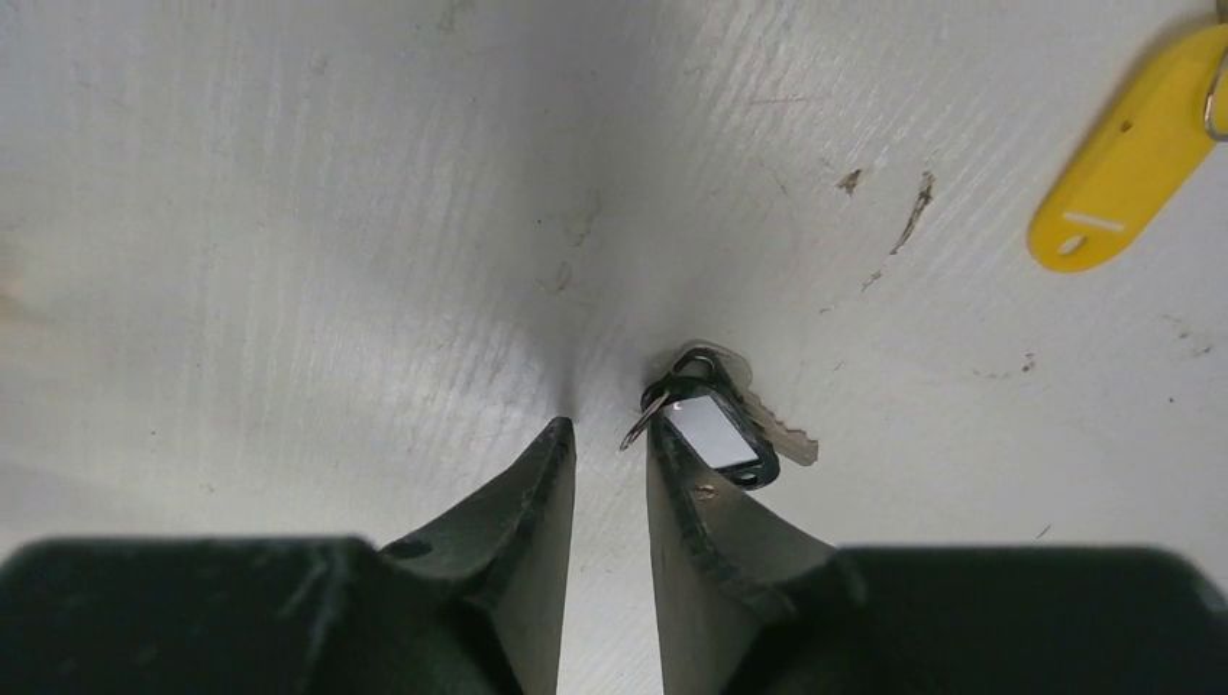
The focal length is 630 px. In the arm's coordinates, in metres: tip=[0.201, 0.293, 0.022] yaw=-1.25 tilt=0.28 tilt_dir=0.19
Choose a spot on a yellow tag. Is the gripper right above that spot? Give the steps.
Yellow tag: pixel (1149, 145)
Going straight down, the gripper lands at: (609, 413)
Error right in the picture: about 0.101 m
Error up in the picture: about 0.066 m
Picture right, in the arm's axes = (cos(yaw), sin(yaw)) = (cos(-1.25), sin(-1.25)) = (0.315, -0.949)
Picture up, in the arm's axes = (-sin(yaw), cos(yaw)) = (0.949, 0.315)
Move = error right * picture right + error up * picture up = 0.101 * (0.315, -0.949) + 0.066 * (0.949, 0.315) = (0.094, -0.075) m
New position = tip + move = (0.201, 0.293) + (0.094, -0.075) = (0.295, 0.218) m
Length of the move = sqrt(0.094^2 + (-0.075)^2) = 0.120 m
Lined up (within 0.02 m)? 0.120 >= 0.02, so no
